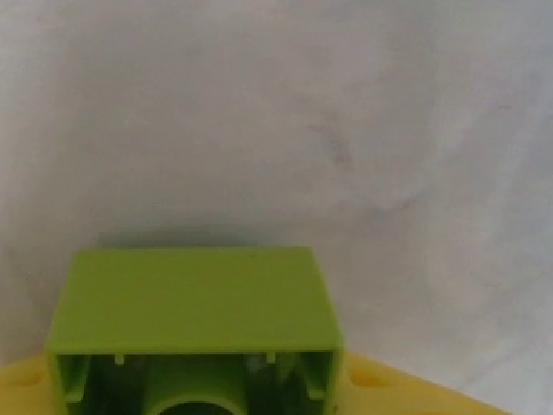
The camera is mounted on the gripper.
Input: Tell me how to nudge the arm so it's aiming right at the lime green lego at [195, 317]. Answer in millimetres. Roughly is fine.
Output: Adjust 1 mm to the left and 26 mm up.
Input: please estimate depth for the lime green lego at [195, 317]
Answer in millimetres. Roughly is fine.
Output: Maybe 69 mm.
